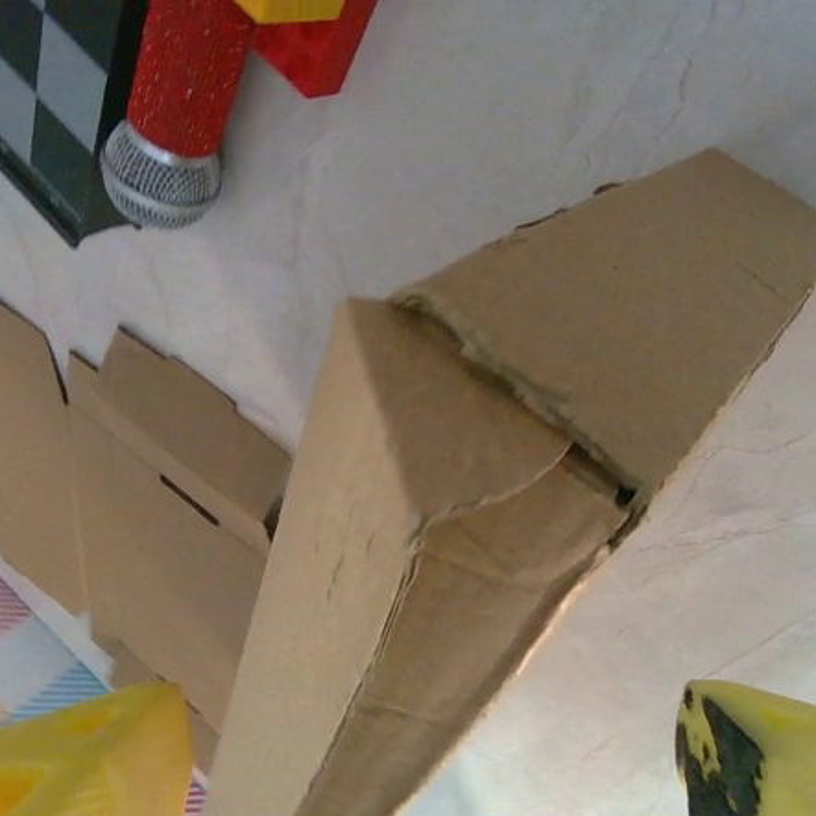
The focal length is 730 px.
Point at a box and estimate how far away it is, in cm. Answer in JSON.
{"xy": [504, 414], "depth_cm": 10.7}
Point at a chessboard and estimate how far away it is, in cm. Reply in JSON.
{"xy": [32, 74], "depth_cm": 32.4}
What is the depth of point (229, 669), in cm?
58.9
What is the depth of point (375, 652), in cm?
10.7
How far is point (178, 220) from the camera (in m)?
0.32
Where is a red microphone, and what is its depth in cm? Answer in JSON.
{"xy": [159, 157], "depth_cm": 30.0}
